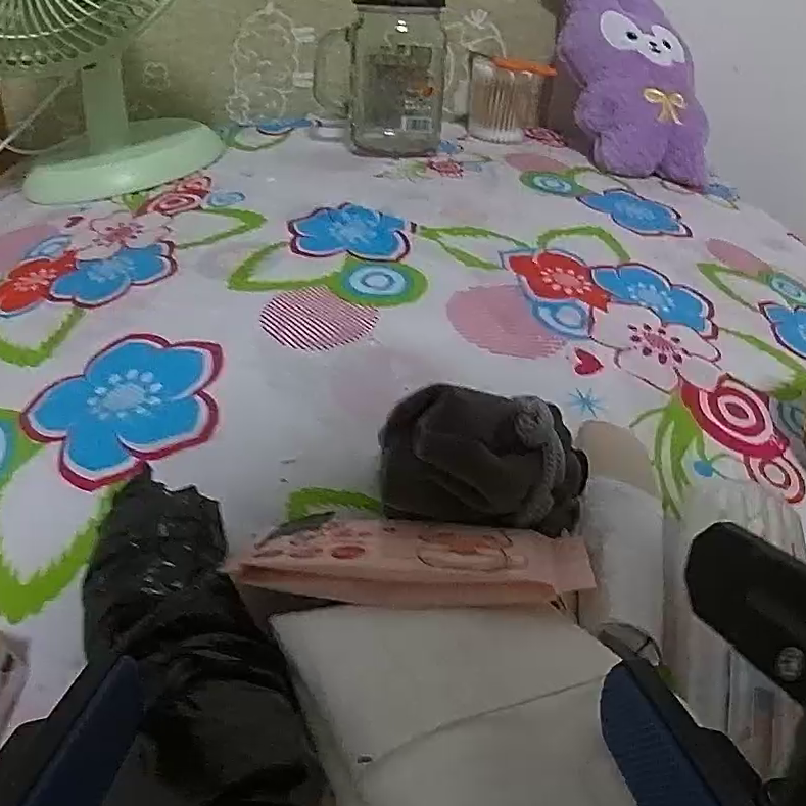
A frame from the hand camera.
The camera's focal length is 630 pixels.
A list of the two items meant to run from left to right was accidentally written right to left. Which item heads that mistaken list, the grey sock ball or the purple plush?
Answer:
the purple plush
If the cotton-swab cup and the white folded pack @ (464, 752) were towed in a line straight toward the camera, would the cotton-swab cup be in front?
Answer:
no
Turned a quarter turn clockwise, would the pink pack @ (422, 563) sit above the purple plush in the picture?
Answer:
yes
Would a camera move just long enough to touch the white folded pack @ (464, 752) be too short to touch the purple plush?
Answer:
yes
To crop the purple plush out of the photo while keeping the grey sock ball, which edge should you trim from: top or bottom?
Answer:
top
